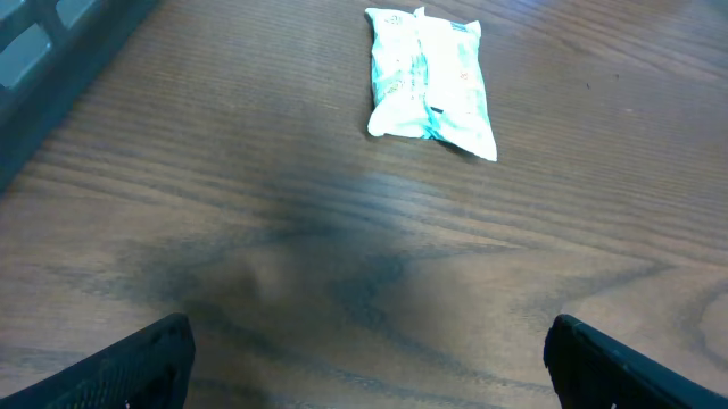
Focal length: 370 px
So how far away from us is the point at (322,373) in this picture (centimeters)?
17.4 centimeters

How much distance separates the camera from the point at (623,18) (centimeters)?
34.4 centimeters

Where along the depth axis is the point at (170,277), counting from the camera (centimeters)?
17.5 centimeters

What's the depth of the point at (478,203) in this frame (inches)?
9.0 inches

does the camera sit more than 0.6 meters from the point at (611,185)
No

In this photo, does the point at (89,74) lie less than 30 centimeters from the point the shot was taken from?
Yes

